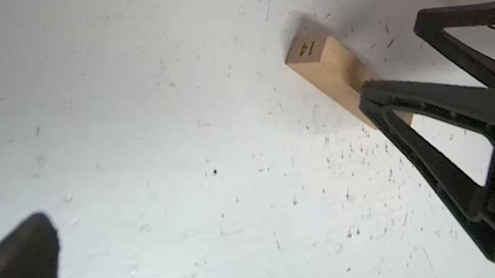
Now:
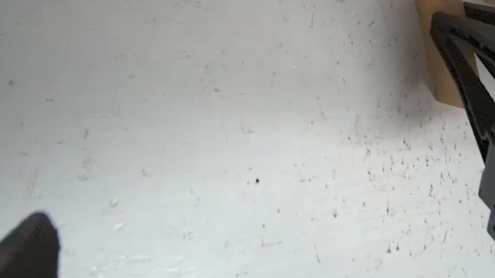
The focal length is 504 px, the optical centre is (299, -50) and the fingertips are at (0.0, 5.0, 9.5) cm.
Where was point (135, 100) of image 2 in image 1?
[88, 97]
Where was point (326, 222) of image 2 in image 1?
[286, 209]
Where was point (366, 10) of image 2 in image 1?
[323, 3]
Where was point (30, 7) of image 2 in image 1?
out of view
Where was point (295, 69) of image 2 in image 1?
[251, 62]
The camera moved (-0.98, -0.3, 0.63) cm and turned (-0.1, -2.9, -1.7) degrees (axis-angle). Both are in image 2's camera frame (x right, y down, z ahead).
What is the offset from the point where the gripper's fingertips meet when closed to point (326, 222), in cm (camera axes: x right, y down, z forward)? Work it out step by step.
Match in image 1: (286, 209)
Lens distortion: small
Corrected for the turn = (286, 209) rotated by (0.1, 2.9, 1.7) degrees = (304, 208)
Parallax in x = 304 - 326 = -22 px
Pixels from centre = 304 - 299 = 5 px
Depth = (focal length · move right - pixels from centre · move ahead) / parallax = (504 · (-0.98) - 5 · 0.63) / (-22) = (-493.92 - 3.15) / (-22) = -497.07 / (-22) = 22.6 cm
Right of the camera ≈ 1.2 cm
Down from the camera ≈ 11.5 cm
From the fingertips = (right, down, depth) - fingertips = (1.2, 11.5, 22.6) - (0.0, 5.0, 9.5) = (1.2, 6.5, 13.1) cm
Between the fingers? no
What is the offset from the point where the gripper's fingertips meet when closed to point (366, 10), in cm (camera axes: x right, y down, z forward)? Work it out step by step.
Match in image 1: (323, 3)
Lens distortion: small
Corrected for the turn = (323, 3) rotated by (0.1, 2.9, 1.7) degrees = (347, 3)
Parallax in x = 347 - 366 = -19 px
Pixels from centre = 347 - 299 = 48 px
Depth = (focal length · move right - pixels from centre · move ahead) / parallax = (504 · (-0.98) - 48 · 0.63) / (-19) = (-493.92 - 30.24) / (-19) = -524.16 / (-19) = 27.6 cm
Right of the camera ≈ 3.7 cm
Down from the camera ≈ 3.1 cm
From the fingertips = (right, down, depth) - fingertips = (3.7, 3.1, 27.6) - (0.0, 5.0, 9.5) = (3.7, -1.9, 18.1) cm
Between the fingers? no
